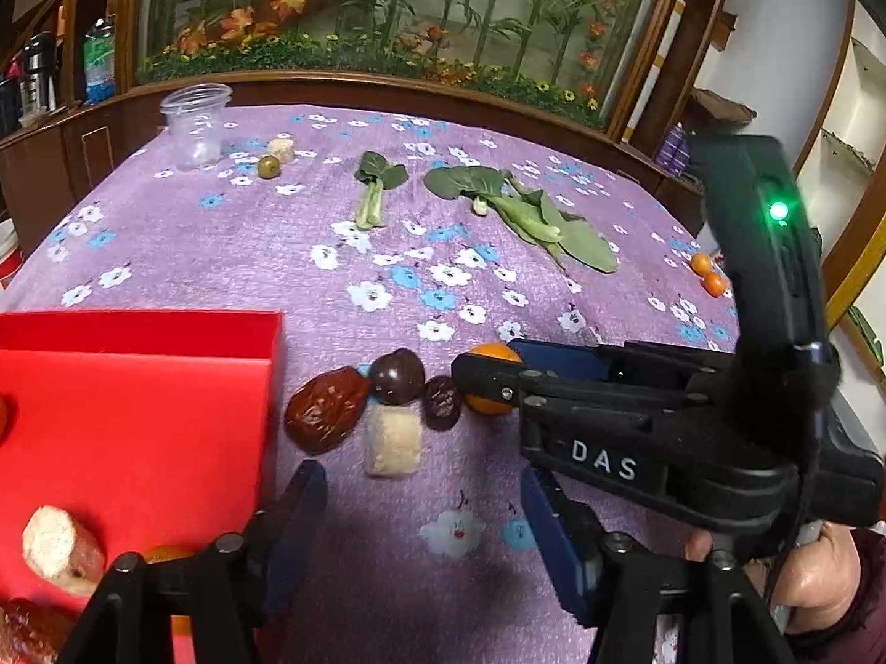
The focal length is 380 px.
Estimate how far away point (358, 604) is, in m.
0.122
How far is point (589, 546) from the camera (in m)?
0.071
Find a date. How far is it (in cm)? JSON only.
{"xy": [328, 409], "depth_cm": 15.2}
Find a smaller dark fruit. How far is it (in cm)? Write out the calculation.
Location: (442, 403)
Opposite edges: (437, 375), (447, 430)
Size in the image = √((447 - 437)² + (430 - 375)²) = 56 px
Actual size ≈ 2.7 cm
Depth = focal length · actual size / size in the image = 380 · 2.7 / 56 = 18.3 cm
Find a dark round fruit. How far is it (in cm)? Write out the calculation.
Location: (397, 375)
Opposite edges: (370, 390), (425, 367)
Size in the image = √((425 - 370)² + (390 - 367)²) = 60 px
Actual size ≈ 2.8 cm
Depth = focal length · actual size / size in the image = 380 · 2.8 / 60 = 17.7 cm
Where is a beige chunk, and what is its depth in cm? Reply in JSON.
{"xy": [392, 443], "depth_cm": 14.3}
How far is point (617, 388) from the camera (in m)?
0.112
